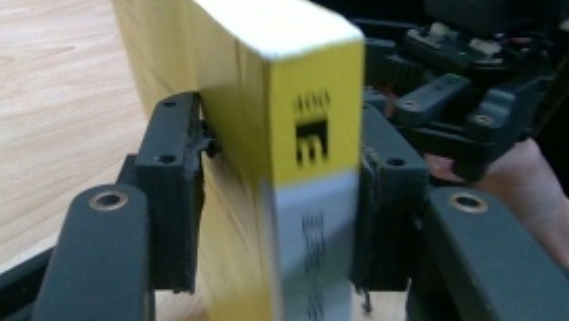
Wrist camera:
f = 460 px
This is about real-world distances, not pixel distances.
pixel (51,162) distance from pixel (164,200):
0.263 m.
farther one between pixel (30,156) and pixel (51,1):
Pixel (51,1).
far object pixel (51,162) vs pixel (387,194):
Pixel (51,162).
viewer distance to pixel (528,269):
0.062 m.
depth at pixel (164,200):
0.078 m.
pixel (351,112) z-depth:
0.074 m.
point-to-point distance pixel (528,269)–pixel (351,112):
0.032 m.
distance between pixel (30,156) and pixel (51,1):
0.282 m.
